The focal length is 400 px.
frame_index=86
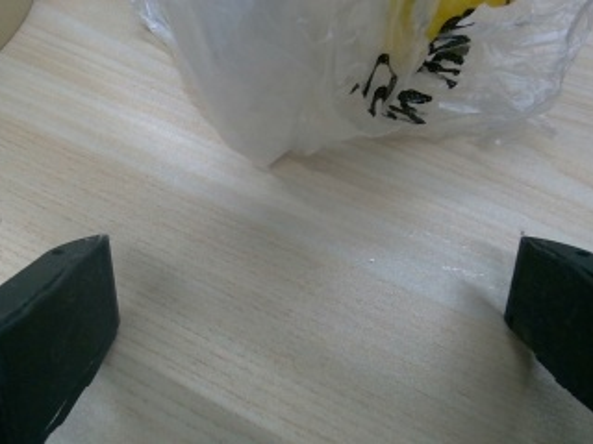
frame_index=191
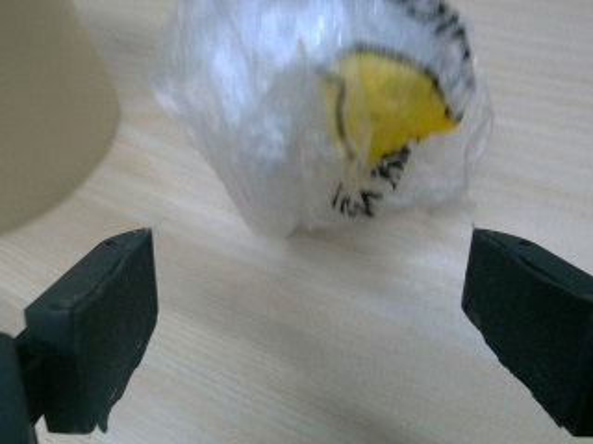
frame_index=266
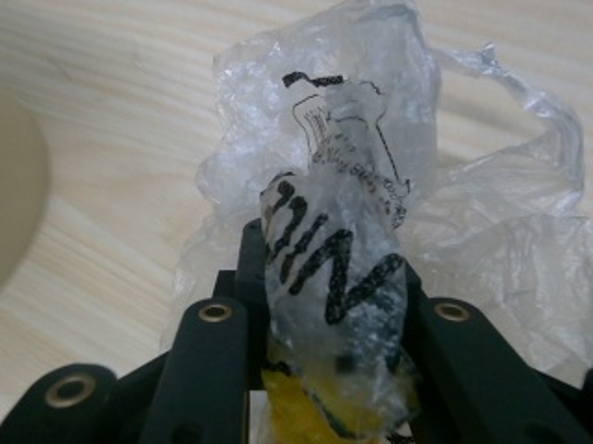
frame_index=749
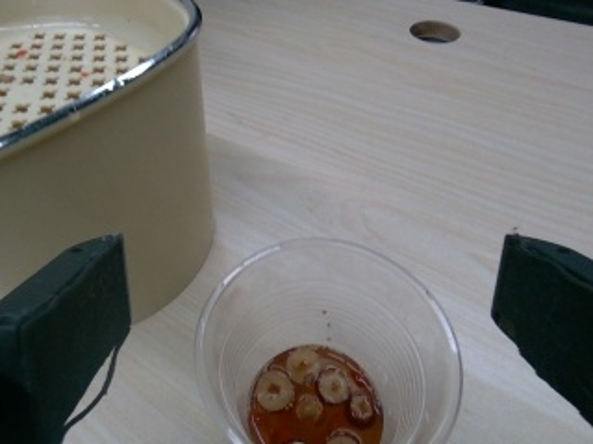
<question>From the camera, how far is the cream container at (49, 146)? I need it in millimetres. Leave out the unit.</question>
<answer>120</answer>
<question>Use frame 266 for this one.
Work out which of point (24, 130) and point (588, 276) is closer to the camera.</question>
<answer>point (588, 276)</answer>
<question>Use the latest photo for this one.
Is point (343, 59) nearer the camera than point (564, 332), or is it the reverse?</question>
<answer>point (564, 332)</answer>
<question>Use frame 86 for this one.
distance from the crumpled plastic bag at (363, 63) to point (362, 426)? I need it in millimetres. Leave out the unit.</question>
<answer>79</answer>
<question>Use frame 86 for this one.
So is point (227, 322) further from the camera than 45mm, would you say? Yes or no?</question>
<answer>Yes</answer>
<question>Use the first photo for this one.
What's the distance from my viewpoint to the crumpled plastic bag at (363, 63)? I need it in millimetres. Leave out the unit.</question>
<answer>89</answer>
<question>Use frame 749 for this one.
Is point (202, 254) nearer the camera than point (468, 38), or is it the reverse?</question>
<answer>point (202, 254)</answer>
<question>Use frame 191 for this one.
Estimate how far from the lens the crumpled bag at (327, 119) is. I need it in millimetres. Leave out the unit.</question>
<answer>118</answer>
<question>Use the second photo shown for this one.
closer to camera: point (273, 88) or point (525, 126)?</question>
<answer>point (273, 88)</answer>
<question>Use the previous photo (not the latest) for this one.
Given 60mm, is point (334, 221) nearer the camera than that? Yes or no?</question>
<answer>No</answer>
